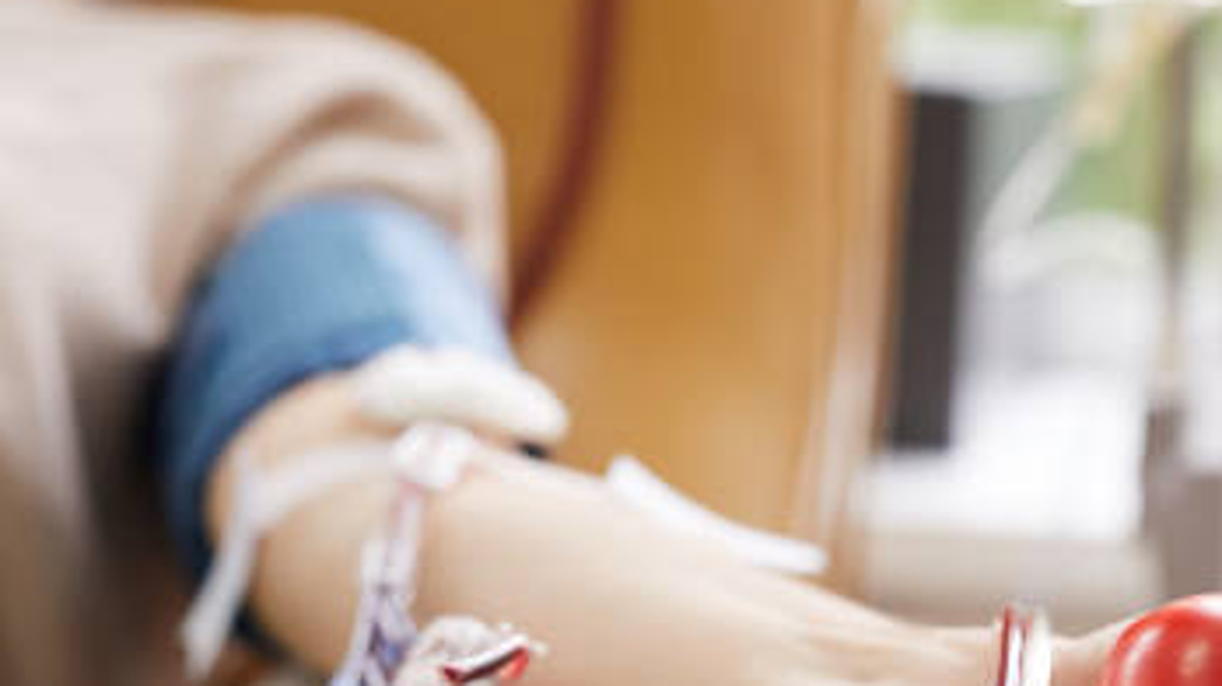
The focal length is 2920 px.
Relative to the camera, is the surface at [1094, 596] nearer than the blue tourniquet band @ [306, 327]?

No.

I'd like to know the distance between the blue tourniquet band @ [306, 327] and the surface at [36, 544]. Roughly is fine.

86 mm.

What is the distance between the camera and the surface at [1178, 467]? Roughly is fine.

895 mm.

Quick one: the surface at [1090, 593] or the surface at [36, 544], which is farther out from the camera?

The surface at [1090, 593].

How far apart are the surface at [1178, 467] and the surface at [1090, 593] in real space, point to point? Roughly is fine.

131 mm.

